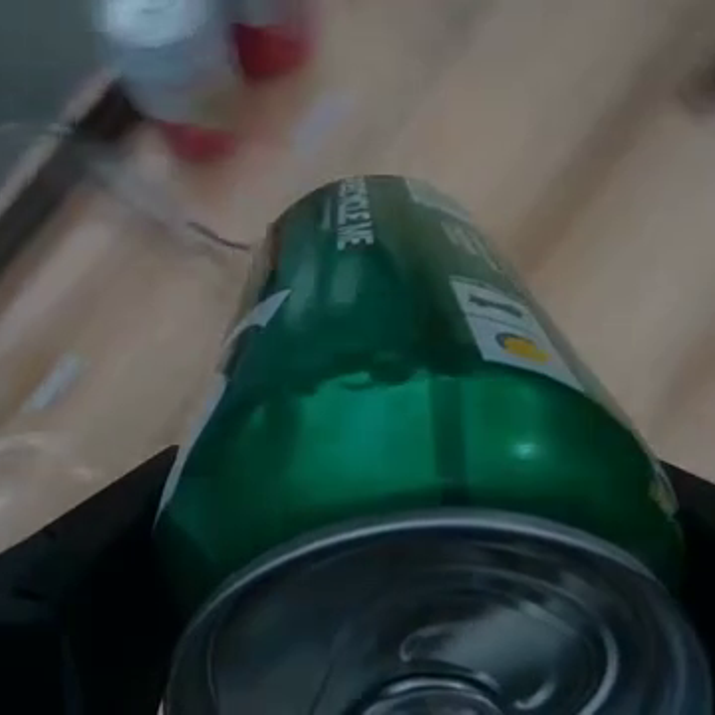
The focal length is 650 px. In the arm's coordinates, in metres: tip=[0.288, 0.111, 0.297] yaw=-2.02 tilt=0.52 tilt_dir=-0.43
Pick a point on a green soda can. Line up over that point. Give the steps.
Green soda can: pixel (418, 529)
Where the gripper would land: (377, 475)
Error right in the picture ~ 0.000 m
Error up in the picture ~ -0.005 m
Picture right, in the arm's axes = (cos(yaw), sin(yaw)) = (cos(-2.02), sin(-2.02)) = (-0.434, -0.901)
Picture up, in the arm's axes = (-sin(yaw), cos(yaw)) = (0.901, -0.434)
Move = error right * picture right + error up * picture up = 0.000 * (-0.434, -0.901) + (-0.005) * (0.901, -0.434) = (-0.005, 0.002) m
Goal = tip + move = (0.288, 0.111) + (-0.005, 0.002) = (0.283, 0.113) m
Distance to move = sqrt((-0.005)**2 + 0.002**2) = 0.005 m
Lined up already (within 0.02 m)? 0.005 < 0.02, so yes
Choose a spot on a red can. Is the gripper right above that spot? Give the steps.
Red can: pixel (263, 36)
Where the gripper would land: (377, 475)
Error right in the picture ~ -0.044 m
Error up in the picture ~ 0.248 m
Picture right, in the arm's axes = (cos(yaw), sin(yaw)) = (cos(-2.02), sin(-2.02)) = (-0.434, -0.901)
Picture up, in the arm's axes = (-sin(yaw), cos(yaw)) = (0.901, -0.434)
Move = error right * picture right + error up * picture up = -0.044 * (-0.434, -0.901) + 0.248 * (0.901, -0.434) = (0.243, -0.068) m
Goal = tip + move = (0.288, 0.111) + (0.243, -0.068) = (0.531, 0.043) m
Distance to move = sqrt(0.243**2 + (-0.068)**2) = 0.252 m
Lined up (within 0.02 m)? 0.252 >= 0.02, so no
